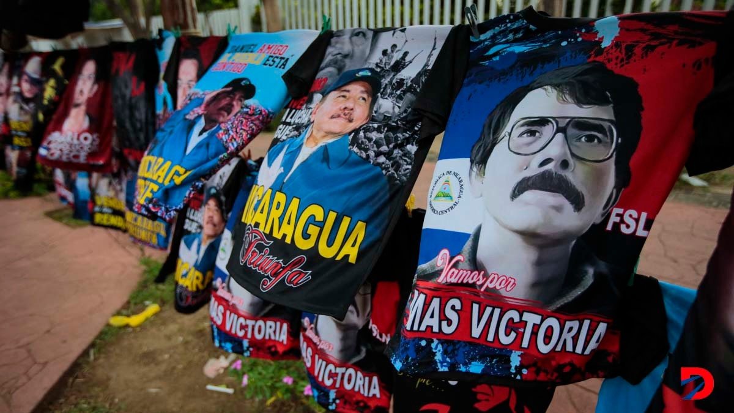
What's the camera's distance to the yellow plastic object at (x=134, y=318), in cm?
Looks like 164.4 cm.

